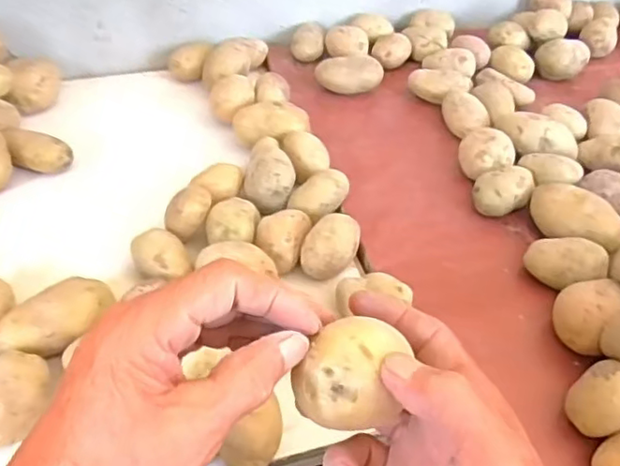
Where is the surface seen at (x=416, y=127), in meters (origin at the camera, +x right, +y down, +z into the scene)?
(0.130, -0.128, 0.755)

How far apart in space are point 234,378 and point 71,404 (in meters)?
0.062

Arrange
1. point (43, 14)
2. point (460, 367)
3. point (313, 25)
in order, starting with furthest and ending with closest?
point (313, 25), point (43, 14), point (460, 367)

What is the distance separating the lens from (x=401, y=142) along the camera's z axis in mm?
734

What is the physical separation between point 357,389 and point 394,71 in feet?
2.104

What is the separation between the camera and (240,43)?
0.812 meters

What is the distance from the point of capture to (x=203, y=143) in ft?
2.408

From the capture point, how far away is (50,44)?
785 mm

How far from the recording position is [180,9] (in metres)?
0.799

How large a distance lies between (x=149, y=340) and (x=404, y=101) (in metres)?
0.623

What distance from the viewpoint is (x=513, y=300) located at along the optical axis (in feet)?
1.887

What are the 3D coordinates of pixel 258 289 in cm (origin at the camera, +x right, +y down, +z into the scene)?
(-2.2, 2.4, 26.7)

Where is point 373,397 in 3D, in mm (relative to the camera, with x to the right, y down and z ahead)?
(28, 73, 275)

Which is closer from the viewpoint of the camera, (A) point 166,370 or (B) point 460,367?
(A) point 166,370

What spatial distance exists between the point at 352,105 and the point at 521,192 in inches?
10.06

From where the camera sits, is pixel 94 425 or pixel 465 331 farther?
pixel 465 331

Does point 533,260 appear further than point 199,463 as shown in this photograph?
Yes

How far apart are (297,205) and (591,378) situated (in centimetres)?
31.1

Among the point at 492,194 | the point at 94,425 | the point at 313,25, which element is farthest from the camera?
the point at 313,25

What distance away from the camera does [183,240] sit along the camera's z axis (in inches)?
23.22

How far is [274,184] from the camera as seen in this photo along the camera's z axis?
61.8 cm

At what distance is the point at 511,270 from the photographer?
601mm

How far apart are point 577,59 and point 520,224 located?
32.2 centimetres
